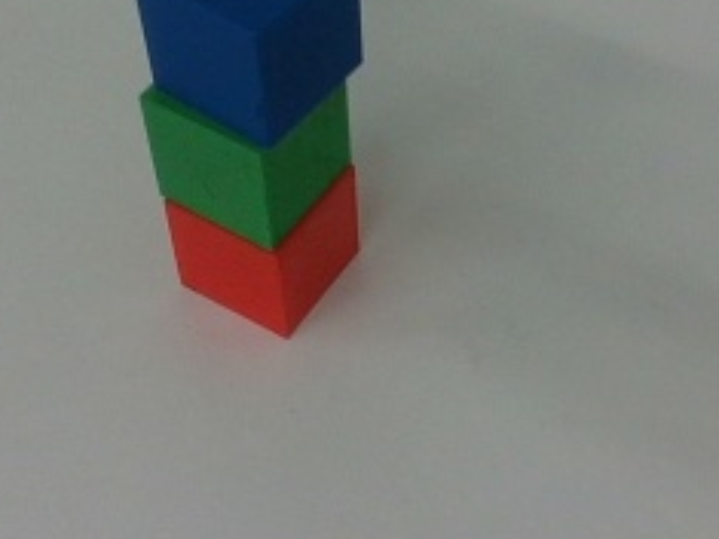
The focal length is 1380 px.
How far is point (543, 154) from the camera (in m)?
0.569
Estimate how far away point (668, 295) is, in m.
0.519
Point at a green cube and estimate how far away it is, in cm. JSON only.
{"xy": [240, 182], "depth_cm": 45.0}
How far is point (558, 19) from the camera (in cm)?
62.3
